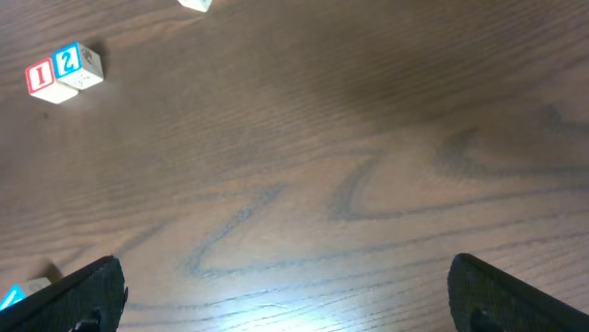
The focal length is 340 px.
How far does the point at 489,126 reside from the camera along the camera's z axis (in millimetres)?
262

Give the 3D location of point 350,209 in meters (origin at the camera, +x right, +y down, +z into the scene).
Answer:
(0.045, 0.035, 0.273)

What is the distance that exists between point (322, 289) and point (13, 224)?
0.315 meters

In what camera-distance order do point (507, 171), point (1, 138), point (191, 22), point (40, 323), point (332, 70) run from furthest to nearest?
point (1, 138) → point (191, 22) → point (332, 70) → point (507, 171) → point (40, 323)

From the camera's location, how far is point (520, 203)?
0.827 feet

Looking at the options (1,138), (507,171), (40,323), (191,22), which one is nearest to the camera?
(40,323)

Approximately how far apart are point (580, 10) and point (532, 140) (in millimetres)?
107

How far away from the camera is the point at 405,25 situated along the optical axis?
28.3 cm

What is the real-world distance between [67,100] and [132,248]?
6.70 inches

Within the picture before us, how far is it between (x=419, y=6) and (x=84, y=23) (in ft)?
1.098

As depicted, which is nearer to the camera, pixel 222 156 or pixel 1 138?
pixel 222 156

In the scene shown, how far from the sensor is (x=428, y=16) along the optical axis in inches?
11.04

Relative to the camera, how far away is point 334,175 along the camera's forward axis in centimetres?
27.8

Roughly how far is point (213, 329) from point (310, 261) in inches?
3.97

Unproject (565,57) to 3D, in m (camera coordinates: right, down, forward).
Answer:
(0.206, -0.082, 0.259)

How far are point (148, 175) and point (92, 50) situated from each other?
152 millimetres

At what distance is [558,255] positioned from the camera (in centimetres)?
24.4

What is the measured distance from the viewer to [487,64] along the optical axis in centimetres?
26.8

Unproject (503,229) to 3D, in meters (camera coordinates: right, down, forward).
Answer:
(0.154, 0.046, 0.252)

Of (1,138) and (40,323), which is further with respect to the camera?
(1,138)

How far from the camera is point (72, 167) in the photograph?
0.323 meters

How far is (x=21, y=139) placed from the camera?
0.338m

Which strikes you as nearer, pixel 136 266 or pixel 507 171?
pixel 507 171
